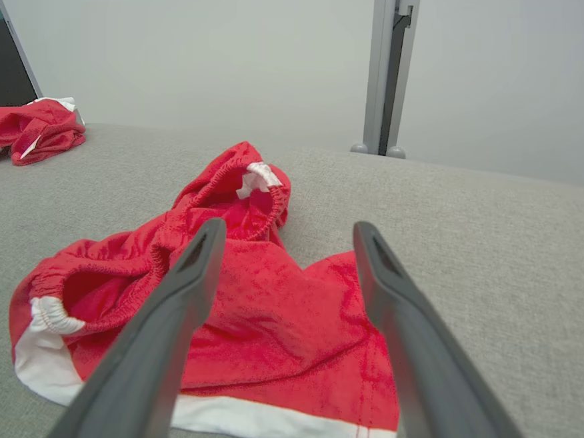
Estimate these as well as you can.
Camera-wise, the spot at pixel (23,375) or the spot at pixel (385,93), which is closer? The spot at pixel (23,375).
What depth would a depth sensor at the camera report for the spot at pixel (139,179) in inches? About 14.2 inches.
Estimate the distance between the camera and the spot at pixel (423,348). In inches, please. About 2.6 inches.
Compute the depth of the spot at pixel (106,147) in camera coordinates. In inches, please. About 18.0 inches.
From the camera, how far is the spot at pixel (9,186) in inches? About 14.6 inches.
